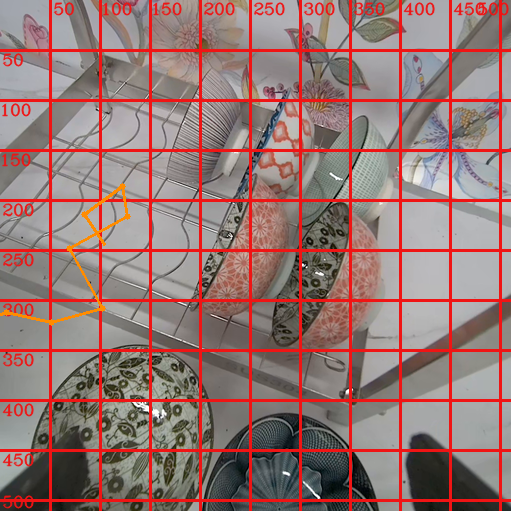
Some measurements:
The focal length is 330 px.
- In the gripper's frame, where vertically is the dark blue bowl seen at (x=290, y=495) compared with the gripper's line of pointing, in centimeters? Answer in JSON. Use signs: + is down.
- {"down_cm": 17.1}
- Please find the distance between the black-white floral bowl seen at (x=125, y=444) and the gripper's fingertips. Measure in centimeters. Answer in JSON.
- {"result_cm": 20.7}
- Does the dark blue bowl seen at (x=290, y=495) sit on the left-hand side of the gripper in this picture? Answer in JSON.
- {"result": false}
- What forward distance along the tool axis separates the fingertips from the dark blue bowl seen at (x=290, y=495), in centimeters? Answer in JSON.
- {"result_cm": 8.6}
